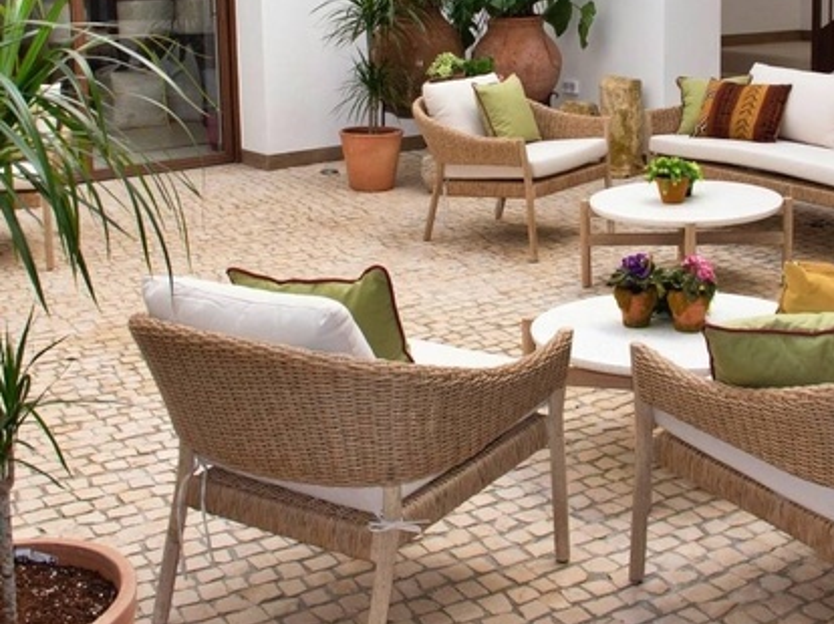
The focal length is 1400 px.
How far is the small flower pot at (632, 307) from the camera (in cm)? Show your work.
Opposite edges: (614, 299), (656, 299)
True size ≈ 12.3 cm
Size in pixels = 656 − 614 = 42 px
Distance from the camera = focal length × true size / size in pixels = 1400 × 12.3 / 42 = 410.0 cm
